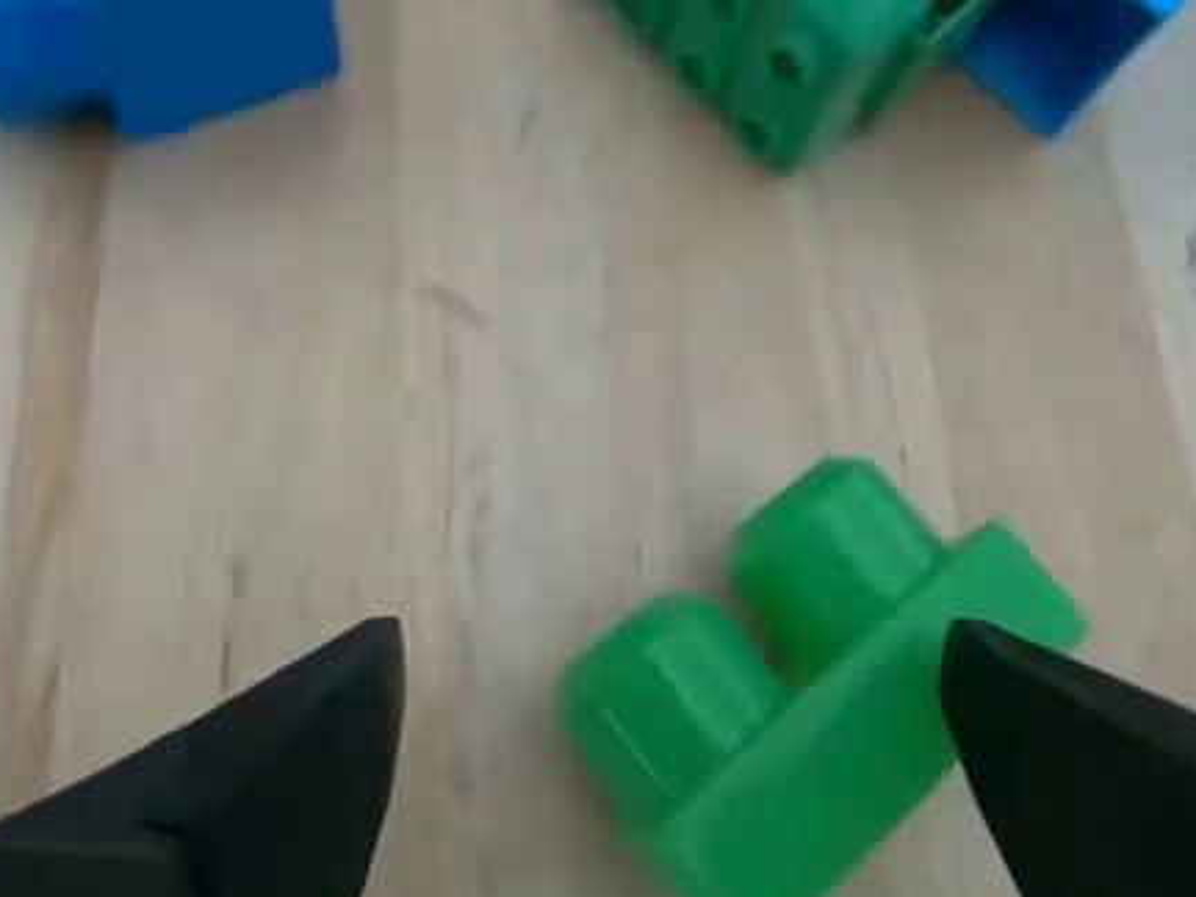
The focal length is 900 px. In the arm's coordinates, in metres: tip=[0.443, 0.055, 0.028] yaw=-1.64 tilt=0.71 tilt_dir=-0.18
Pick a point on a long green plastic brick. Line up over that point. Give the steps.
Long green plastic brick: at (762, 762)
Where the gripper would land: (679, 654)
Offset right in the picture ~ 0.009 m
Offset up in the picture ~ -0.013 m
Picture right, in the arm's axes = (cos(yaw), sin(yaw)) = (cos(-1.64), sin(-1.64)) = (-0.069, -0.998)
Picture up, in the arm's axes = (-sin(yaw), cos(yaw)) = (0.998, -0.069)
Move = offset right * picture right + offset up * picture up = 0.009 * (-0.069, -0.998) + (-0.013) * (0.998, -0.069) = (-0.014, -0.008) m
Goal = tip + move = (0.443, 0.055) + (-0.014, -0.008) = (0.429, 0.047) m
Distance to move = sqrt((-0.014)**2 + (-0.008)**2) = 0.016 m
Lined up to begin with (within 0.02 m)? 0.016 < 0.02, so yes
